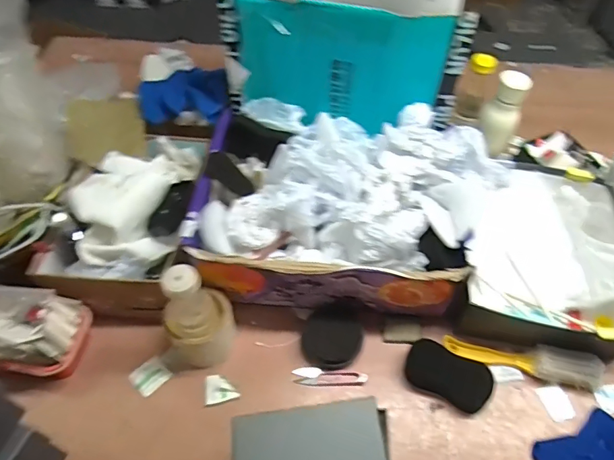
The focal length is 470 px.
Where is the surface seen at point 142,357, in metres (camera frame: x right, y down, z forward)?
(-0.239, 0.187, 0.698)

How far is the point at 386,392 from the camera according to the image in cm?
66.2

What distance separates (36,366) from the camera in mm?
625

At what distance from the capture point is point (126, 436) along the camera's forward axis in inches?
25.46

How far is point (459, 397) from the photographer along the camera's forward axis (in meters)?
0.65

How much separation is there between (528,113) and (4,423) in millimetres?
1238

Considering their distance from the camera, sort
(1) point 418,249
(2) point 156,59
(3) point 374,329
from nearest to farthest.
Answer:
1. (1) point 418,249
2. (3) point 374,329
3. (2) point 156,59

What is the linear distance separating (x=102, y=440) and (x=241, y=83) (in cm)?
56.3

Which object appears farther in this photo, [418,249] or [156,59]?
[156,59]

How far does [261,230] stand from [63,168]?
0.36 m

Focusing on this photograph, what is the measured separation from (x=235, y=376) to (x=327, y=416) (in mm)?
208

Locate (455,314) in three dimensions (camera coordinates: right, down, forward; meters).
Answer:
(0.218, 0.125, 0.668)

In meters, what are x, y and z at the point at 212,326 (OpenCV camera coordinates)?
(-0.126, 0.131, 0.636)

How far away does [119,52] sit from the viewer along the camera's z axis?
1.22 metres

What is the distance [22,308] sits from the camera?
0.66 meters

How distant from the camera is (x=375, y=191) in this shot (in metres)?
0.66

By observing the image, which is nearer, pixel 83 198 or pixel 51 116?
pixel 83 198

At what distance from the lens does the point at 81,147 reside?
0.79 metres

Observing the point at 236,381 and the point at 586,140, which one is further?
the point at 586,140

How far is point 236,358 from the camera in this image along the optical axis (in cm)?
68.7

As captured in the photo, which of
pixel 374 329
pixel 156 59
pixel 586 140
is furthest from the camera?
pixel 586 140

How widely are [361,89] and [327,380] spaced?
451 millimetres

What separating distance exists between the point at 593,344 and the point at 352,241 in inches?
15.00
